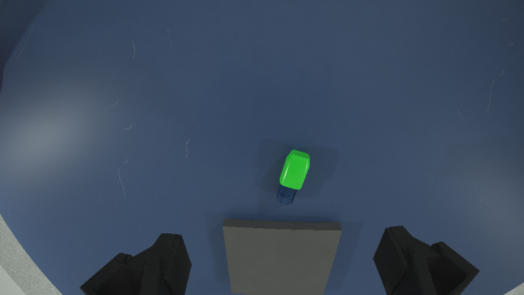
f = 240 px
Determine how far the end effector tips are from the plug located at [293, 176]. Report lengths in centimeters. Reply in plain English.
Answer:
The distance separating the plug located at [293, 176] from the fingertips is 6.4 cm.
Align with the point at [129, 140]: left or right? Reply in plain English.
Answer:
With respect to the fingers, the point at [129, 140] is located on the left.
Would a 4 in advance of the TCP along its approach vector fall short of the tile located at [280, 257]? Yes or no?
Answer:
no
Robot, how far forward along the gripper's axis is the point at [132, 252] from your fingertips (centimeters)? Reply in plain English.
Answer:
The forward distance from the fingertips along the gripper's axis to the point at [132, 252] is 8.1 cm.
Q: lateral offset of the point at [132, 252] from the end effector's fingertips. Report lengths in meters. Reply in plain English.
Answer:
Seen from the wrist camera, the point at [132, 252] is offset from the fingertips by 0.152 m to the left.
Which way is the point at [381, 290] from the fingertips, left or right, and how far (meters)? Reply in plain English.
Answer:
For the fingers to line up with the point at [381, 290], the hand should shift 0.130 m to the right.
